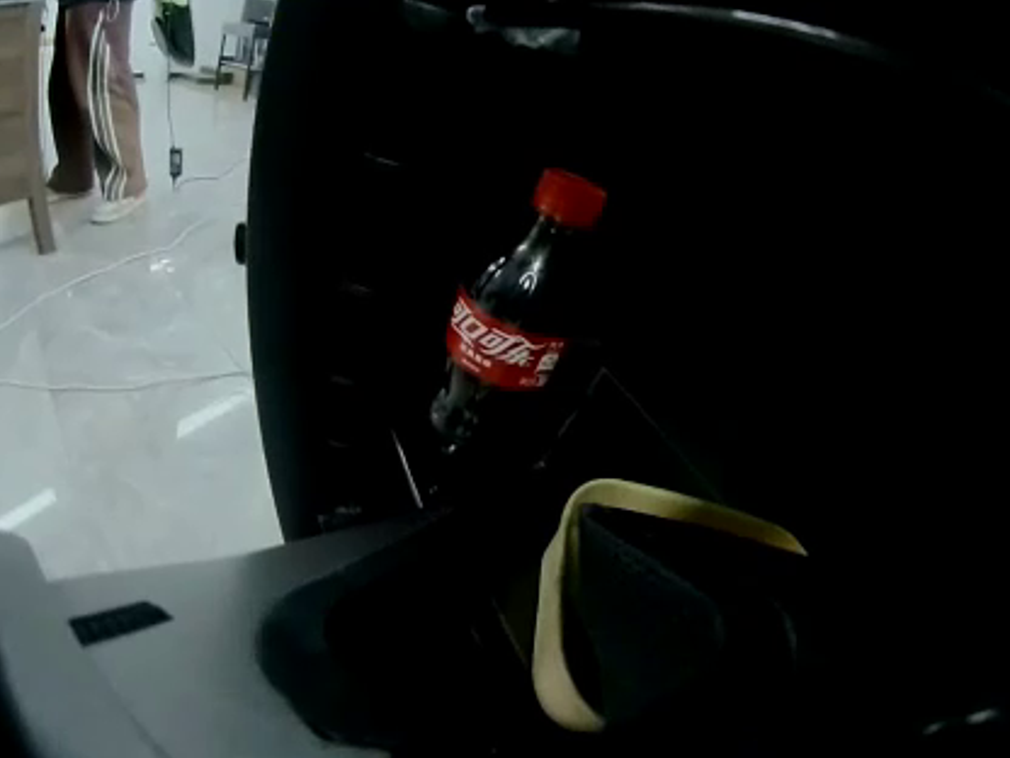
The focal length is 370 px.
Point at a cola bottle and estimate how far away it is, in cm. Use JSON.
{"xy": [515, 324], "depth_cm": 14.8}
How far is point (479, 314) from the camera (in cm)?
15.0
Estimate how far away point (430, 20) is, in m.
0.12
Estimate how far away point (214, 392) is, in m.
0.61
